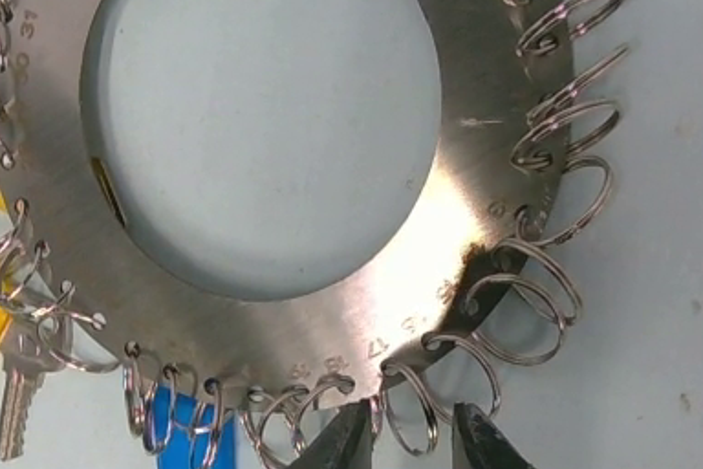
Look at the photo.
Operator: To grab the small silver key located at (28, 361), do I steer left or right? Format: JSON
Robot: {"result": "left"}
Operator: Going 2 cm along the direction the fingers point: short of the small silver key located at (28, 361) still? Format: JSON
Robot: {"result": true}
